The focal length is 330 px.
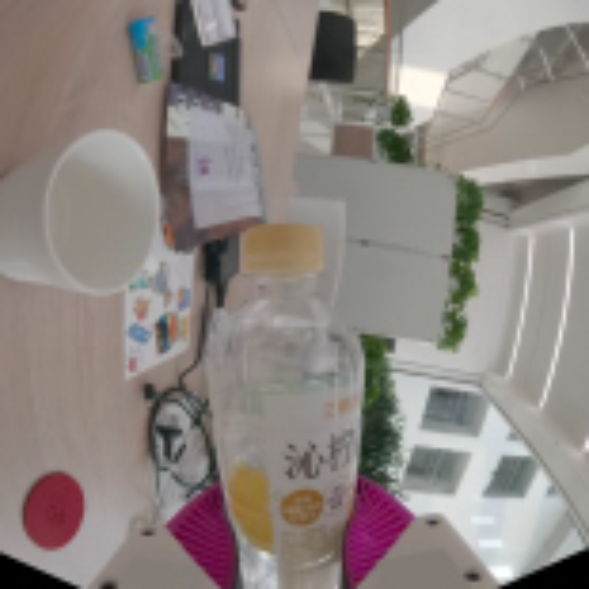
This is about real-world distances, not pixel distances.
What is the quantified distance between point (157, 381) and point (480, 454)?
798.6 cm

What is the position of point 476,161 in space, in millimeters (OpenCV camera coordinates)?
(3773, -2940, 5799)

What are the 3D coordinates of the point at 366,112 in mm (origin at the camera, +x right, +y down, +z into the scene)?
(722, -1879, 2949)

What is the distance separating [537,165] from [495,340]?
4.61 m

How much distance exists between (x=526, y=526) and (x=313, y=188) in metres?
7.35

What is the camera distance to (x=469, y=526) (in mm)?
4636

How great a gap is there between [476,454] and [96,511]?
804.8cm

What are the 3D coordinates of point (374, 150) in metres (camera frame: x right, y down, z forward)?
(0.757, -1.413, 2.930)

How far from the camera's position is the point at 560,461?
3802mm

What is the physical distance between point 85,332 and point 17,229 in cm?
16.9

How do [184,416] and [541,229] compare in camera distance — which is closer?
[184,416]

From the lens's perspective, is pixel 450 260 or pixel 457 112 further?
pixel 457 112

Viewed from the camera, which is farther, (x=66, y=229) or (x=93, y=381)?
(x=93, y=381)

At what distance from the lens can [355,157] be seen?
2.86 metres

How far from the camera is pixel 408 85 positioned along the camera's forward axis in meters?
4.16

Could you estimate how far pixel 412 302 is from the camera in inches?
111.18

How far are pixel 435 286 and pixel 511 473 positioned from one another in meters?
6.05

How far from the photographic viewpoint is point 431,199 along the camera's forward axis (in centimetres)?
272.5

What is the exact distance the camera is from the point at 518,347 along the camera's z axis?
7.01 meters

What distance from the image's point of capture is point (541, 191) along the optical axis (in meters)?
5.99

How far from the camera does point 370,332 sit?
2.90 metres

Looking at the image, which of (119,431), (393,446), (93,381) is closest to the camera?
(93,381)

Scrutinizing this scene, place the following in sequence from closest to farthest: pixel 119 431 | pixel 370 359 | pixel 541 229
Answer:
pixel 119 431 < pixel 370 359 < pixel 541 229
